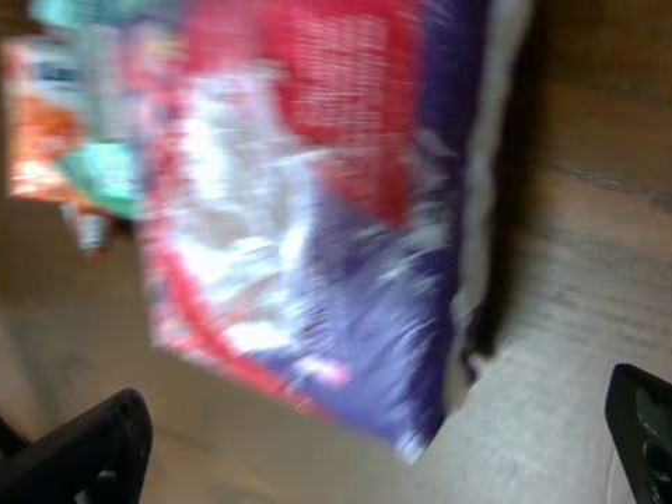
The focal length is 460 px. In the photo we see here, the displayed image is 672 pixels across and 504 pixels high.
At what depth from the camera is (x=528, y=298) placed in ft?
0.469

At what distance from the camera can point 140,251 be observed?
11.09 inches

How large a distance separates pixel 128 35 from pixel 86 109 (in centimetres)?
4.1

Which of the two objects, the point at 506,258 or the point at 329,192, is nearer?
the point at 329,192

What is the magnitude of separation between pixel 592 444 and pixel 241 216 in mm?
131

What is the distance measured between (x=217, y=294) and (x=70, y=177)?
0.122 meters

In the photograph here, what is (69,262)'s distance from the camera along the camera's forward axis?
1.140 ft

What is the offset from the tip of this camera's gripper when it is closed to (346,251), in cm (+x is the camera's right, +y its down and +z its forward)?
(-0.3, -3.5, 1.2)

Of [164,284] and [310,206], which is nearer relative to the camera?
[310,206]

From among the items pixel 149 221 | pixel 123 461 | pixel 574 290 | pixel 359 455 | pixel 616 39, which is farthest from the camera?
pixel 359 455

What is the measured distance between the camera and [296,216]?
112mm

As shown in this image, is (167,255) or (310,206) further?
(167,255)

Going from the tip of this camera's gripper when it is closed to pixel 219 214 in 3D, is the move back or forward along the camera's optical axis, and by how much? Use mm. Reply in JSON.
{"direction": "forward", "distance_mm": 34}

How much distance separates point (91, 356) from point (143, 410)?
1.015 feet

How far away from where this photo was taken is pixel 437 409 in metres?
0.117

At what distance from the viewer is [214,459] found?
0.291 m

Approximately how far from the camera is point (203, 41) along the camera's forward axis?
0.121m

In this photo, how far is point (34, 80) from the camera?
0.653 ft

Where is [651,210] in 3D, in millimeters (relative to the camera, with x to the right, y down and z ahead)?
(85, -11, 117)

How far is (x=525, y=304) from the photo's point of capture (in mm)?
144

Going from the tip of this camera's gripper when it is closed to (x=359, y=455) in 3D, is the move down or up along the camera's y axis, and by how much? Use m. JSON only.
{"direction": "down", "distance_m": 0.060}

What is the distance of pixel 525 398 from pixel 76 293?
33.1 centimetres

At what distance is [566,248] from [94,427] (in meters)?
0.126

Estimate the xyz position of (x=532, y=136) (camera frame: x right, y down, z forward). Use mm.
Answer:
(58, -34, 130)

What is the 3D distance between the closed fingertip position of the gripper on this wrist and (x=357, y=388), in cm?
2.4

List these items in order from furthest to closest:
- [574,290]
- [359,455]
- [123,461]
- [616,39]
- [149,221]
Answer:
[359,455] > [149,221] > [574,290] > [616,39] > [123,461]

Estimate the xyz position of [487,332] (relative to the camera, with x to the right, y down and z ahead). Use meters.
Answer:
(0.053, 0.028, 0.155)
